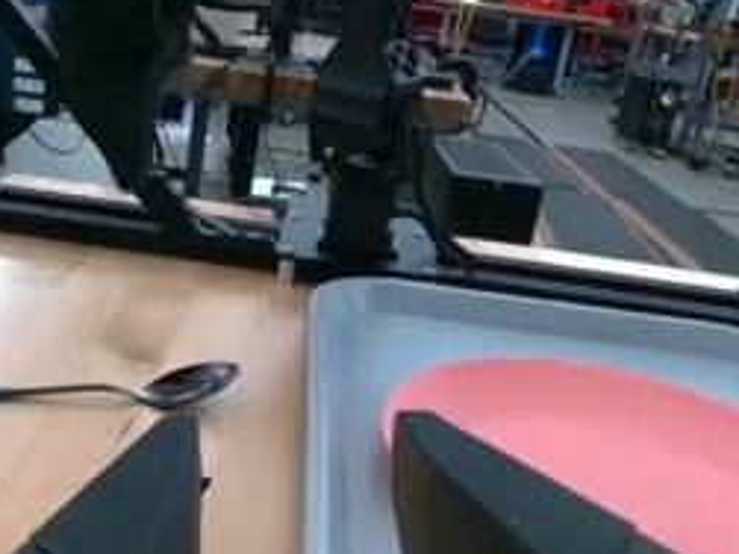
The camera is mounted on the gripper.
- Is the spot at pixel (381,287) less than 29cm out from the lens? Reply YES or NO.
= NO
- Say whether the spot at pixel (340,416) is located less than 100cm from the camera that shot this. Reply YES or NO.
= YES
- Next, the distance between the spot at pixel (275,63) and the spot at pixel (340,416). In centimetres, please. Round it. Digits only.
= 124
